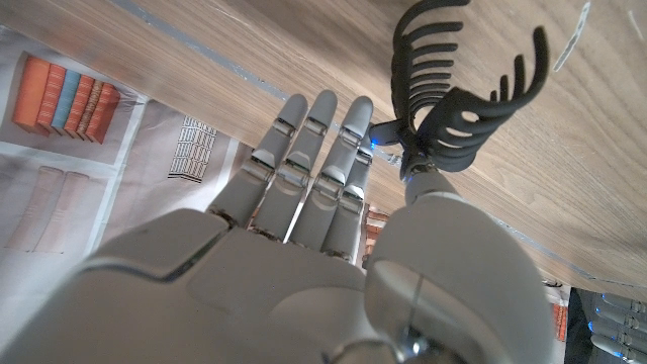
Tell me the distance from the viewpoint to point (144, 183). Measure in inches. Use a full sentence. The distance from the camera to point (144, 183) comes out to 17.0 inches.
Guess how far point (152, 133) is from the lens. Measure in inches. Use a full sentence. The camera is separated from point (152, 133) by 17.4 inches.
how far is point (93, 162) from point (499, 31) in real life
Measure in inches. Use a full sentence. As the crow flies, point (499, 31) to point (93, 162) is 23.5 inches.
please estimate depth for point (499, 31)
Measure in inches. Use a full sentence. From where the picture was taken, point (499, 31) is about 4.9 inches away.
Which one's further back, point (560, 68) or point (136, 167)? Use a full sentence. As for point (560, 68) and point (136, 167), the farther away is point (136, 167).
